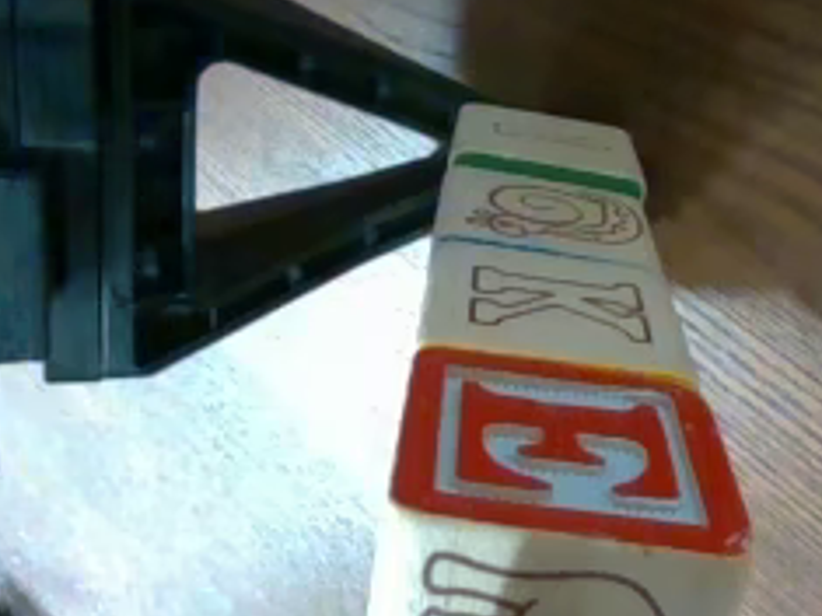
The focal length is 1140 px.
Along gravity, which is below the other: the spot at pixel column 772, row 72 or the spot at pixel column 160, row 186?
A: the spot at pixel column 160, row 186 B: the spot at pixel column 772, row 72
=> B
